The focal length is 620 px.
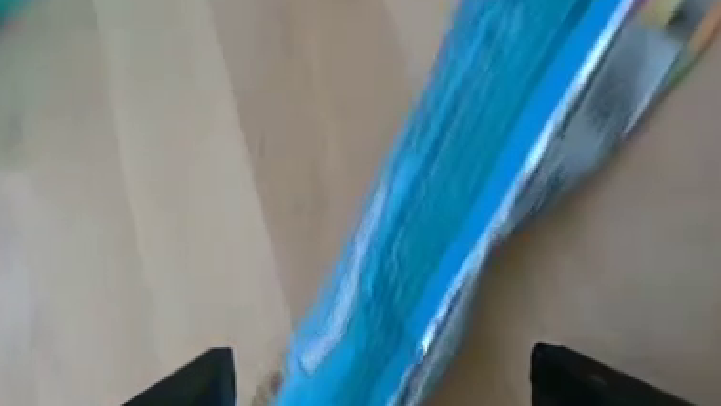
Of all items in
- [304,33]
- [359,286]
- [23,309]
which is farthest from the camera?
[23,309]

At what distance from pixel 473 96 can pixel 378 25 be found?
43 millimetres

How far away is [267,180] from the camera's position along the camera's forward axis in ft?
0.509

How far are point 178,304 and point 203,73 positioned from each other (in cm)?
6.4

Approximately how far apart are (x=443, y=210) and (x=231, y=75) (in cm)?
8.1

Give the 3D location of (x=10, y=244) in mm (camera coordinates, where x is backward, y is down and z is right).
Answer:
(-211, 15, -125)

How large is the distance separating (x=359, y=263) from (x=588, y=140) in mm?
48

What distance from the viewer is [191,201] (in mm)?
168

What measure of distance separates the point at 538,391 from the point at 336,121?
3.00 inches

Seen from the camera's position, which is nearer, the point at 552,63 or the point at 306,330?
the point at 552,63

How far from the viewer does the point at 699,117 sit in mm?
110

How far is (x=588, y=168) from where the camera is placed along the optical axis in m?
0.111

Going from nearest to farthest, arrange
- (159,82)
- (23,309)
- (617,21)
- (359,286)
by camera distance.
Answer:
(617,21), (359,286), (159,82), (23,309)

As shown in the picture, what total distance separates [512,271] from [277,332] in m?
0.059

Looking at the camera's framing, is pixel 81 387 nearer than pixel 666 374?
No

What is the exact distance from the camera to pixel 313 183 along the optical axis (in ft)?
0.485

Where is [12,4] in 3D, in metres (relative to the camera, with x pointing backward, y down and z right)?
(-0.224, -0.073, -0.128)

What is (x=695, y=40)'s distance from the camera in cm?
11.2

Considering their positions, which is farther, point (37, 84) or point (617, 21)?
point (37, 84)

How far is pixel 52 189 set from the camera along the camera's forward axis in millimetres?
201

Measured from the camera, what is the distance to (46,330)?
0.194m

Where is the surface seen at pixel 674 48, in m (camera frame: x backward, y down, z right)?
(-0.111, -0.026, 0.053)

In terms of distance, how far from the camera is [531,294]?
0.119 metres
